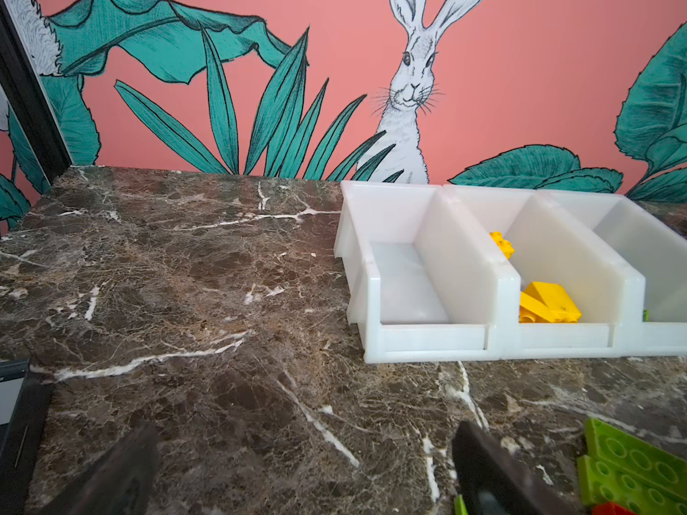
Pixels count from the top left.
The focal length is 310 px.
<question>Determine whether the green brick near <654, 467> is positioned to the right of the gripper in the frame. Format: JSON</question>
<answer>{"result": true}</answer>
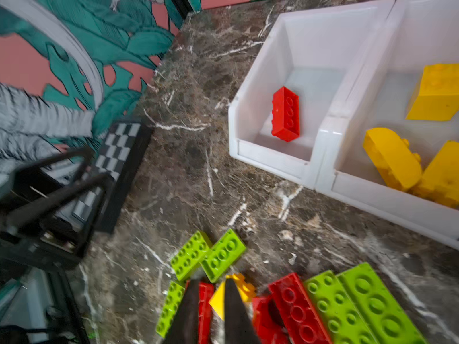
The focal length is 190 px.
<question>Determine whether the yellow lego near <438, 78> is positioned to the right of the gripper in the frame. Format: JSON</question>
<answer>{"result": true}</answer>
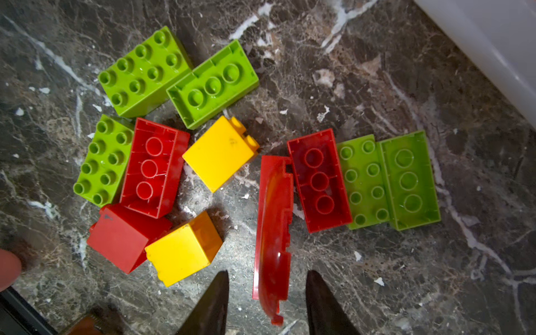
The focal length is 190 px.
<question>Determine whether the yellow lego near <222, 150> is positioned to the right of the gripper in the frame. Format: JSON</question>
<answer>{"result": false}</answer>
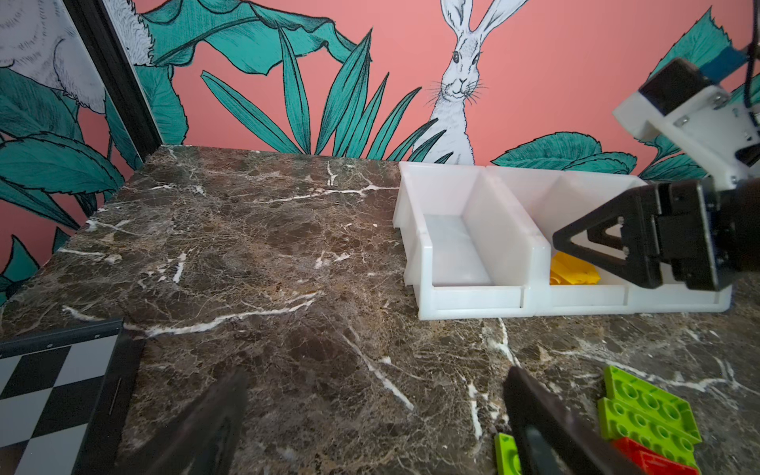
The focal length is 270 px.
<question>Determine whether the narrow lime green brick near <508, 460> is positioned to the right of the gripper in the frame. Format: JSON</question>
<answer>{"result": true}</answer>
